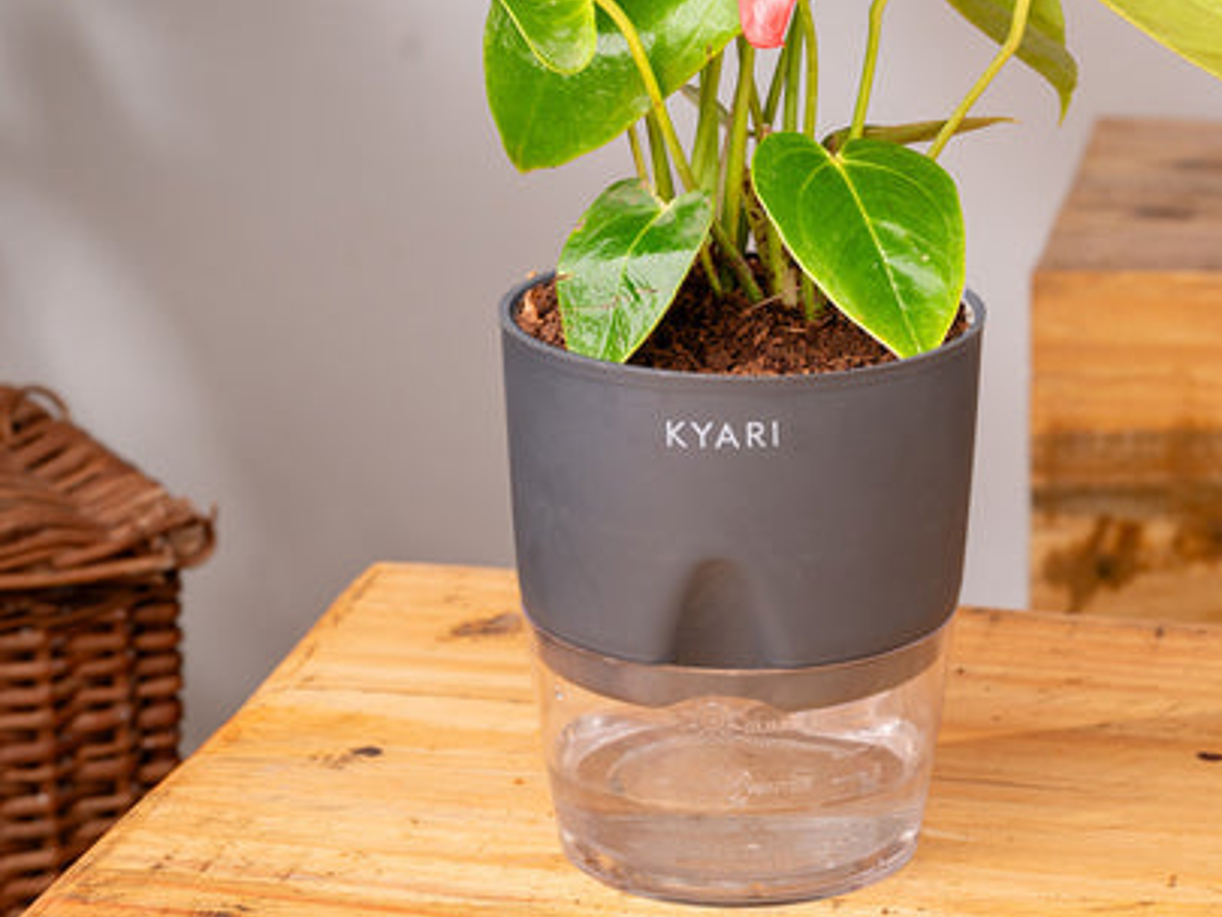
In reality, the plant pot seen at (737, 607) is 12.3 cm wide.
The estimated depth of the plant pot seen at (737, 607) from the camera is 75.1 cm.
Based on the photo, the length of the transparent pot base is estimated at 9.0 cm.
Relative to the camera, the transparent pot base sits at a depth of 76.7 cm.
